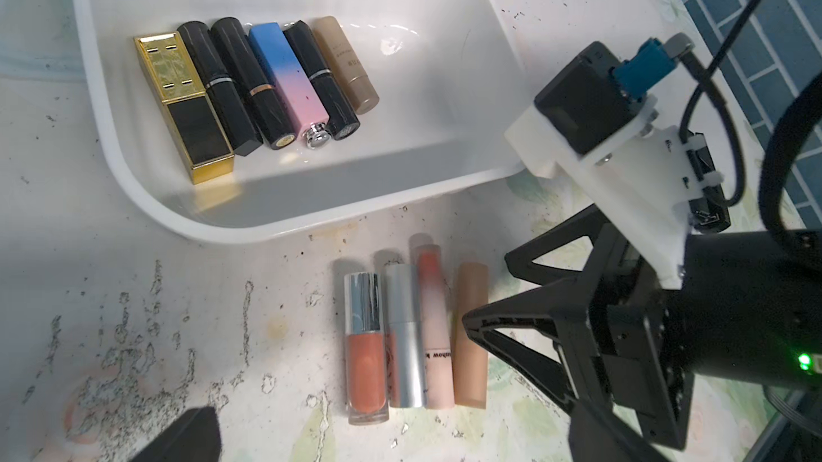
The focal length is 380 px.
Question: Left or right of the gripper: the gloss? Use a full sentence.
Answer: Horizontally, the gloss is offset from the gripper to the left.

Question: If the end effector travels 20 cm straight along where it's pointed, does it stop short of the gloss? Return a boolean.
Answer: false

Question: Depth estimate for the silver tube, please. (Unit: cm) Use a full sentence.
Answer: Measured from the camera, the silver tube is 21.9 cm away.

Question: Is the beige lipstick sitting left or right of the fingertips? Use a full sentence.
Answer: To line up with the beige lipstick, the gripper must shift right.

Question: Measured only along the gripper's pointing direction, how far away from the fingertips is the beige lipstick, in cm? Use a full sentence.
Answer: Counting only the direction the gripper points, the beige lipstick is ahead of the jaw tips by 9.9 cm.

